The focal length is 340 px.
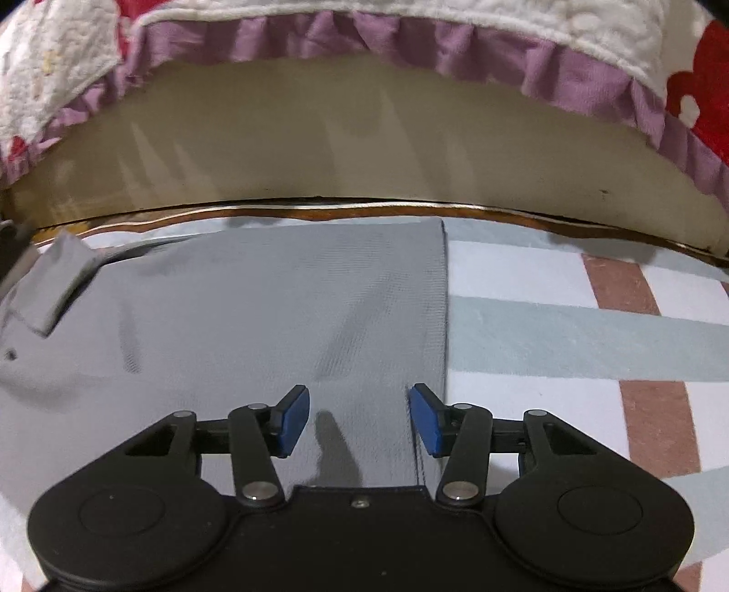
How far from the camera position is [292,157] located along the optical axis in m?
0.31

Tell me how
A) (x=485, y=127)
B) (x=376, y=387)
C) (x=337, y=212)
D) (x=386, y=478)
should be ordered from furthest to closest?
(x=337, y=212) > (x=485, y=127) > (x=376, y=387) > (x=386, y=478)

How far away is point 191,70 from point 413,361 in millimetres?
339

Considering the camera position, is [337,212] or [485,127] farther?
[337,212]

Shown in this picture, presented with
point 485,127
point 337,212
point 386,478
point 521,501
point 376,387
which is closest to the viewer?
point 521,501

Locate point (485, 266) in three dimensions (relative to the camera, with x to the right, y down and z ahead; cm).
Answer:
(9.8, -3.3, 24.5)

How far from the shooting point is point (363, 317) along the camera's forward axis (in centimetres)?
22.8

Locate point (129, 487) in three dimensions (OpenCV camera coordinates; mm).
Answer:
(-44, 34, 48)

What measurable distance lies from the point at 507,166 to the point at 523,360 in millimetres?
185

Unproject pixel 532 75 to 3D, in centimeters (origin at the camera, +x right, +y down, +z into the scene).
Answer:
(12.3, -16.5, 17.2)

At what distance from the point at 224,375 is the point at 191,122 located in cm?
27.6

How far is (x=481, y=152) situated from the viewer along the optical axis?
26.7 centimetres

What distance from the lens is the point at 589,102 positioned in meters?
0.16

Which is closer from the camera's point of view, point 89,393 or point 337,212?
point 89,393

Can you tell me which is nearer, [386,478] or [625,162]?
[386,478]

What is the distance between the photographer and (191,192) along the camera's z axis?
14.67 inches

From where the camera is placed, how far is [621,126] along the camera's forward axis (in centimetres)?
19.8

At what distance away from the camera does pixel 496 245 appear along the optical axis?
0.846ft

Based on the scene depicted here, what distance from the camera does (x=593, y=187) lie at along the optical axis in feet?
0.83

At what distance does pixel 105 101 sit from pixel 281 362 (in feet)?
1.30

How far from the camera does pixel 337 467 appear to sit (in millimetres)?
159

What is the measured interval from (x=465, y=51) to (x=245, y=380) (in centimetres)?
27.8

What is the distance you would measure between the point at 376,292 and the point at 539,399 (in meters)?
0.13
